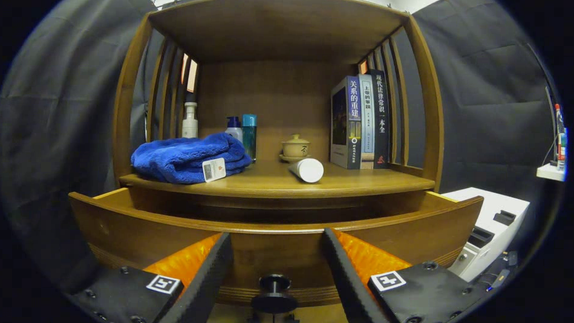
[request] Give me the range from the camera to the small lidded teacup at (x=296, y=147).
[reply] ~53.0 cm
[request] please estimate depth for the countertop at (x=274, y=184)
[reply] ~29.8 cm
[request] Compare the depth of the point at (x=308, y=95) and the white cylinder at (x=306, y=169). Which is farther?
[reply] the point at (x=308, y=95)
